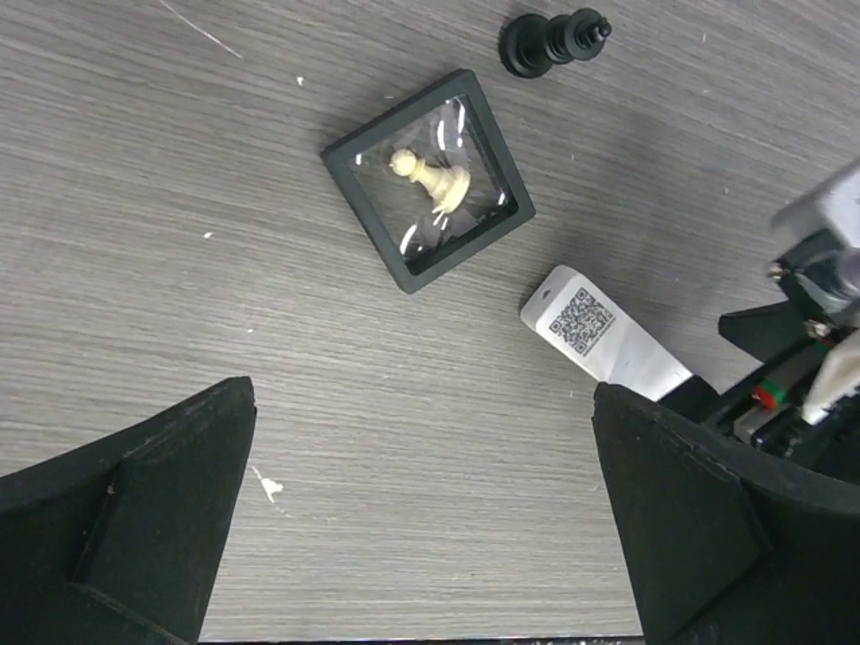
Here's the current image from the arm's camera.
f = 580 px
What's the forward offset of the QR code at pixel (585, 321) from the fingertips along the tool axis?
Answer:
Roughly 10.1 cm ahead of the tips.
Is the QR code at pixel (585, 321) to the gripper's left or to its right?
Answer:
right
